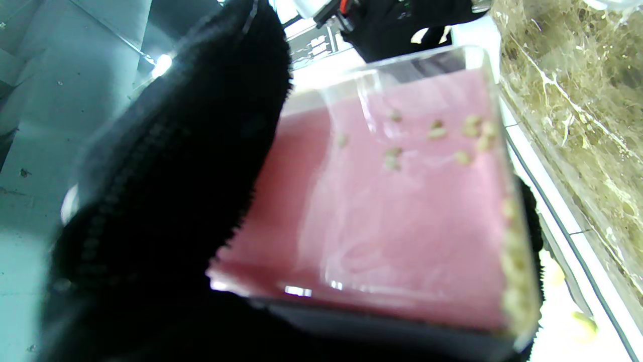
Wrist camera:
In camera coordinates, the point at 96,17 has a depth of 1.96 m.
In camera coordinates, the point at 83,39 has a depth of 1.90 m.
In camera coordinates, the point at 125,74 has a depth of 2.07 m.
In camera coordinates, the point at 101,72 has a depth of 1.97 m.
In camera coordinates, the point at 624,42 has a depth of 0.22 m.
In camera coordinates, the point at 585,49 has a depth of 0.27 m.
